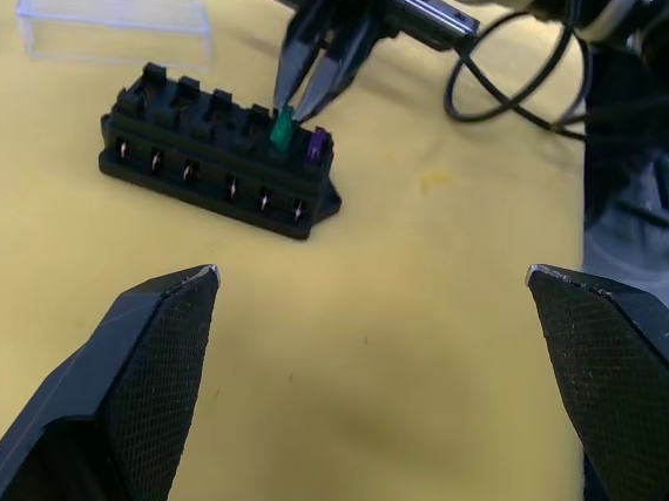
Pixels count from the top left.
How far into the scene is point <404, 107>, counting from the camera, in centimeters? roughly 29.1 centimeters
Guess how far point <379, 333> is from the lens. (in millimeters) roughly 186 millimeters
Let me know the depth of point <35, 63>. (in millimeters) roughly 236 millimeters
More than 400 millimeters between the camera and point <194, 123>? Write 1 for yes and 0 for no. 0
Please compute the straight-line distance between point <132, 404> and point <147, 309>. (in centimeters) roughly 1.5 centimeters
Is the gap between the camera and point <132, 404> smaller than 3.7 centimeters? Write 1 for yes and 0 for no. 0
